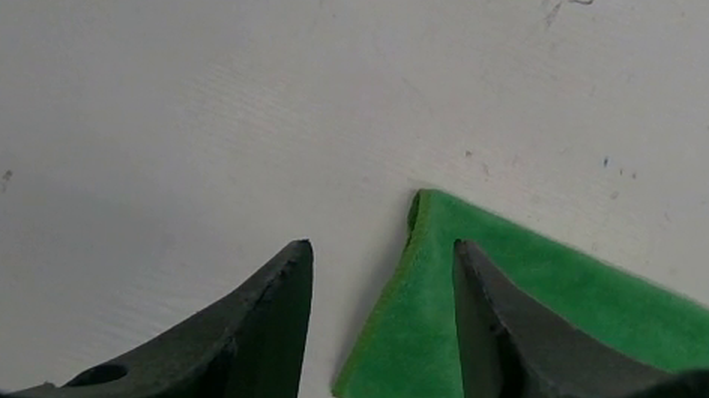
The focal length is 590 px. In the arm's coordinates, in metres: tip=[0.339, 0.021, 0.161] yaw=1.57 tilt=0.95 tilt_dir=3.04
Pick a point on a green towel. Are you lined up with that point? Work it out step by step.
Green towel: at (401, 370)
Spot straight below the gripper: (354, 228)
Offset right in the image ≈ 0.023 m
Offset up in the image ≈ -0.069 m
Image right, in the arm's axes = (cos(yaw), sin(yaw)) = (cos(1.57), sin(1.57)) = (0.001, 1.000)
Image up, in the arm's axes = (-sin(yaw), cos(yaw)) = (-1.000, 0.001)
Move = offset right * image right + offset up * image up = 0.023 * (0.001, 1.000) + (-0.069) * (-1.000, 0.001) = (0.069, 0.023) m
Goal = tip + move = (0.339, 0.021) + (0.069, 0.023) = (0.408, 0.044) m
Length of the move = sqrt(0.069^2 + 0.023^2) = 0.073 m
Lined up (within 0.02 m)? 0.073 >= 0.02, so no
